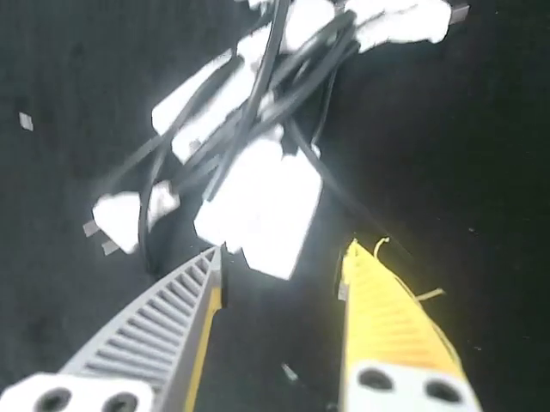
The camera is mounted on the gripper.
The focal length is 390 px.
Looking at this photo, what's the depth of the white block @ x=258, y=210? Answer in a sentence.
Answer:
The camera is 18.3cm from the white block @ x=258, y=210.
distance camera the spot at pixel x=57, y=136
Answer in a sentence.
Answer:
The camera is 18.9cm from the spot at pixel x=57, y=136.
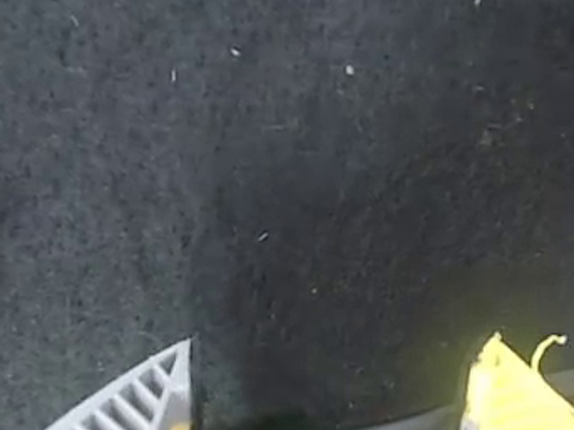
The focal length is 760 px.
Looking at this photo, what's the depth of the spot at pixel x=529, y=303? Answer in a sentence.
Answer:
The camera is 13.7cm from the spot at pixel x=529, y=303.
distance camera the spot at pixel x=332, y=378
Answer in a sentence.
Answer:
The camera is 13.8cm from the spot at pixel x=332, y=378.
